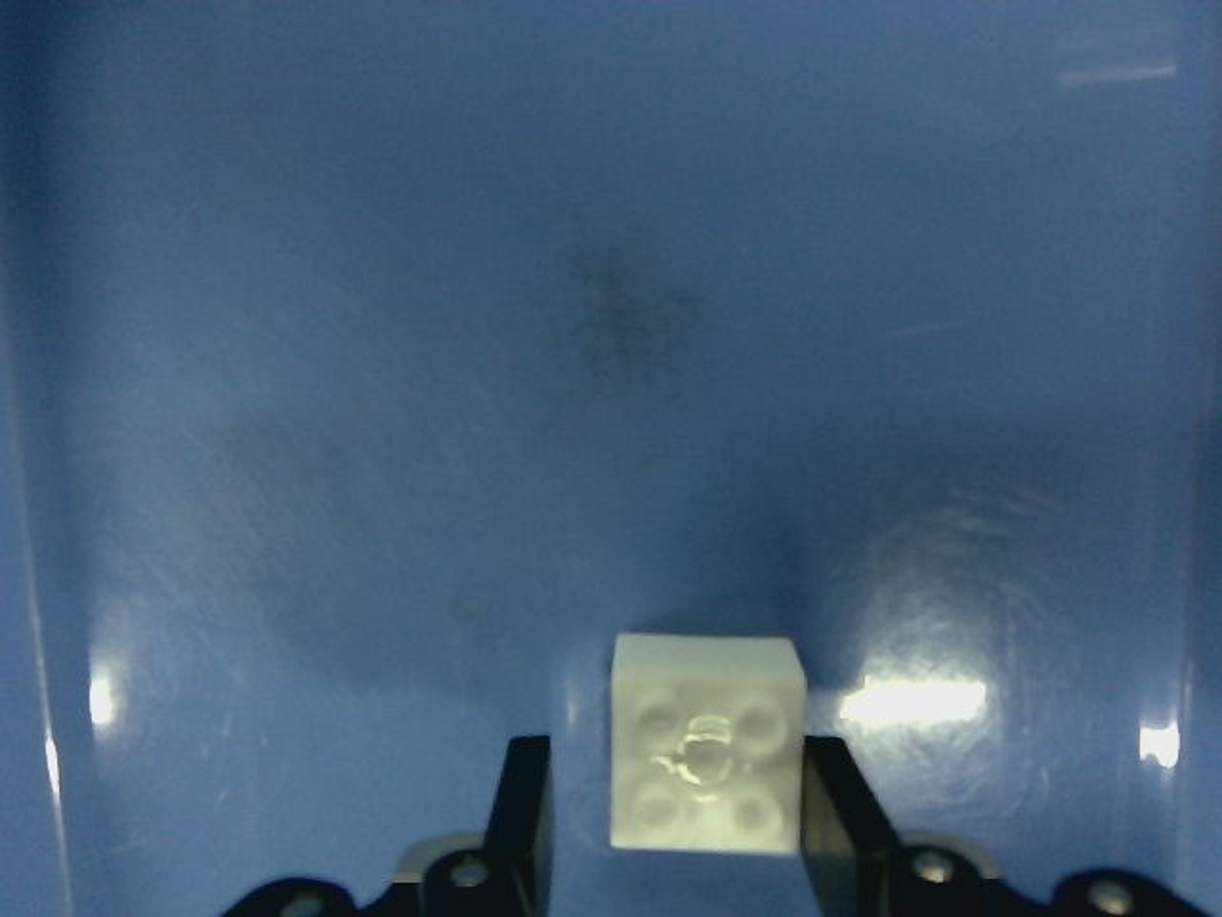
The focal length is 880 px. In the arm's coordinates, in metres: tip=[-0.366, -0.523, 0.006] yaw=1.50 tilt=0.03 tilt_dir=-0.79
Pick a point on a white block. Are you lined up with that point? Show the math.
White block: at (703, 767)
Spot straight below the gripper: (684, 779)
Gap right in the picture: about 0.002 m
Gap up in the picture: about 0.009 m
Picture right, in the arm's axes = (cos(yaw), sin(yaw)) = (cos(1.50), sin(1.50)) = (0.071, 0.997)
Picture up, in the arm's axes = (-sin(yaw), cos(yaw)) = (-0.997, 0.071)
Move = gap right * picture right + gap up * picture up = 0.002 * (0.071, 0.997) + 0.009 * (-0.997, 0.071) = (-0.009, 0.003) m
Target = tip + move = (-0.366, -0.523) + (-0.009, 0.003) = (-0.375, -0.520) m
Length of the move = sqrt((-0.009)^2 + 0.003^2) = 0.009 m
Lined up (within 0.02 m)? 0.009 < 0.02, so yes
